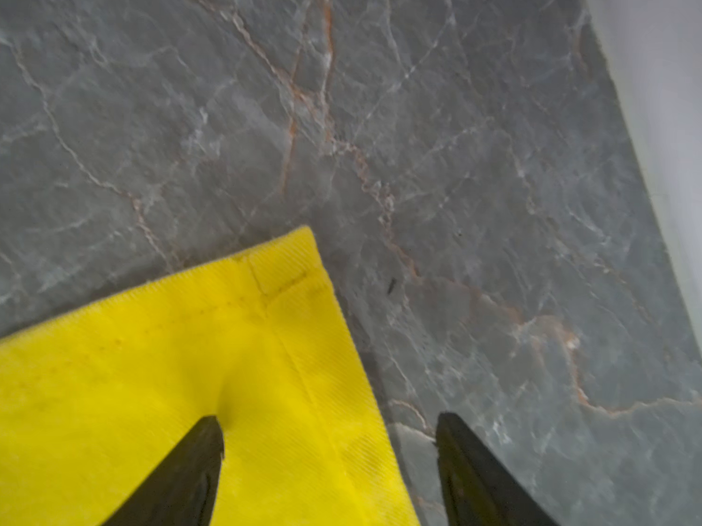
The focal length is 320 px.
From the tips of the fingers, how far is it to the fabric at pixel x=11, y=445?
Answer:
0.087m.
